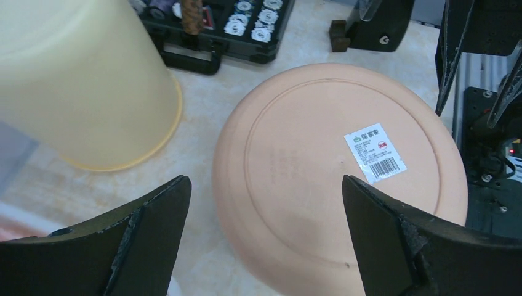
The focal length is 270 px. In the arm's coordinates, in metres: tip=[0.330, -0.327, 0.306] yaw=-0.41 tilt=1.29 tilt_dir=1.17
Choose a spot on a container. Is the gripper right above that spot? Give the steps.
Container: pixel (91, 92)
Going straight down, the gripper lands at: (266, 200)
Error right in the picture ≈ -0.199 m
Error up in the picture ≈ 0.134 m
Picture right, in the arm's axes = (cos(yaw), sin(yaw)) = (cos(-0.41), sin(-0.41)) = (0.917, -0.399)
Picture up, in the arm's axes = (-sin(yaw), cos(yaw)) = (0.399, 0.917)
Move = error right × picture right + error up × picture up = -0.199 × (0.917, -0.399) + 0.134 × (0.399, 0.917) = (-0.129, 0.202) m
Target = tip + move = (0.330, -0.327) + (-0.129, 0.202) = (0.201, -0.125) m
Distance to move = √((-0.129)² + 0.202²) = 0.240 m
Lined up (within 0.02 m)? 0.240 ≥ 0.02, so no
